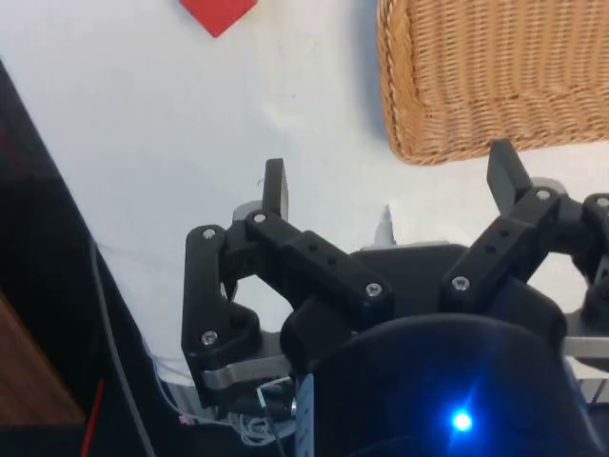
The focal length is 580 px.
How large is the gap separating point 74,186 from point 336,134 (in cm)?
31.1

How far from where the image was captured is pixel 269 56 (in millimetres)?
562

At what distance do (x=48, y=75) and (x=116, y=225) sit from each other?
0.206 meters

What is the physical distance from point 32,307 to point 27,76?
3.568 feet

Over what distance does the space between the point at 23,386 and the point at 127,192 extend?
2.126 feet

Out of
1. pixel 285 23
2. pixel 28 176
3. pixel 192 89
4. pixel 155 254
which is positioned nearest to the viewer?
pixel 285 23

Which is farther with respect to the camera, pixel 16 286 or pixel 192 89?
pixel 16 286

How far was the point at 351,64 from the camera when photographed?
0.567 meters

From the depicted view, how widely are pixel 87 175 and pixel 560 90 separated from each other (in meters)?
0.515

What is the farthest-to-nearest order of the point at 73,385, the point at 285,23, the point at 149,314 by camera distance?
1. the point at 73,385
2. the point at 149,314
3. the point at 285,23

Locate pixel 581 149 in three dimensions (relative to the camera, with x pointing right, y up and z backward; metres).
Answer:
(0.302, 0.098, -0.640)

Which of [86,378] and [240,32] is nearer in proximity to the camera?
[240,32]

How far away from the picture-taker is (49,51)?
559mm

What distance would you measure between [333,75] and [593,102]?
25.5 cm

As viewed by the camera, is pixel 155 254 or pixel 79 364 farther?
pixel 79 364

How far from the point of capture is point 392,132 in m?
0.554

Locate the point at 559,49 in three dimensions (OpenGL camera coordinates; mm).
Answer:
(235, 177, -545)

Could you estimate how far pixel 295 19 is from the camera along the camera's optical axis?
0.536m

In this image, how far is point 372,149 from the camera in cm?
63.9

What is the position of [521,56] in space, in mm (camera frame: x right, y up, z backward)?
(202, 171, -548)

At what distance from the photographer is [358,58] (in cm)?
56.3

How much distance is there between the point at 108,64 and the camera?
0.568 metres

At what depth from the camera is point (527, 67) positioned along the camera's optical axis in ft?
1.821
